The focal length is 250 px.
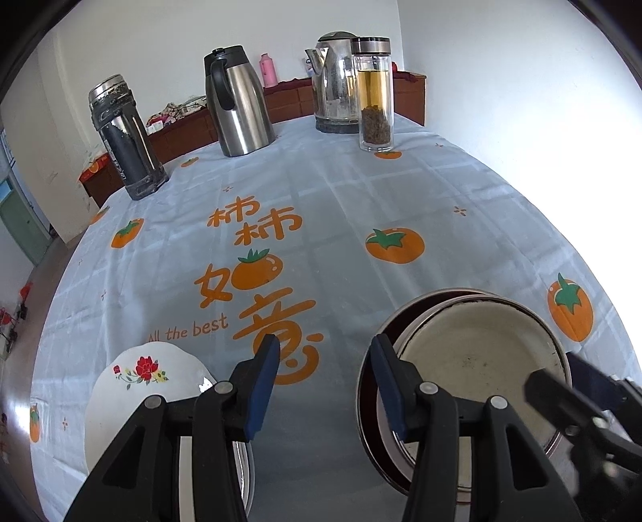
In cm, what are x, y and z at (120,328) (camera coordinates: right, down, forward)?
(-25.5, 6.5, 22.7)

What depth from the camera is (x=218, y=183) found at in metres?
0.403

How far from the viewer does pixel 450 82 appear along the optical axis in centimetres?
135.2

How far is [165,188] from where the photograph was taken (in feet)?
1.488

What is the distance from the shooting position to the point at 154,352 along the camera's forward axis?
15.9 cm

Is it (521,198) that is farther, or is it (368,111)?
(368,111)

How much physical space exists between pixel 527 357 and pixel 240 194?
15.77 inches

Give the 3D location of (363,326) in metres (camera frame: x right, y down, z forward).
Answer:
(0.033, 0.041, 0.198)

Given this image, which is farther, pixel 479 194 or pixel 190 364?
pixel 479 194

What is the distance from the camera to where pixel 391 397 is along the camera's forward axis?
0.079m

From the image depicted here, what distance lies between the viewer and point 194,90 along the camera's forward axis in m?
1.630

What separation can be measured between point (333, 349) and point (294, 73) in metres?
2.569

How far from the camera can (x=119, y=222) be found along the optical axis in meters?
0.410

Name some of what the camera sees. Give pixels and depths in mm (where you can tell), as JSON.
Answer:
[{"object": "red flower", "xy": [145, 367], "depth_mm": 156}, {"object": "steel carafe", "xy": [237, 100], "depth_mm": 382}, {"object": "dark thermos", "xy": [129, 137]}, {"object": "electric kettle", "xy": [331, 80], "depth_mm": 408}, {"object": "cloth", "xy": [321, 225], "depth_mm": 283}, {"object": "glass tea bottle", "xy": [374, 94]}]

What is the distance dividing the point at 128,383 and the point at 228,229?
226 mm

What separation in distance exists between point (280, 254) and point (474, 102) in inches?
78.06

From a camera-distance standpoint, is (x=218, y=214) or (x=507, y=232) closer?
(x=507, y=232)

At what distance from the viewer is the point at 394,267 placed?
0.232 metres
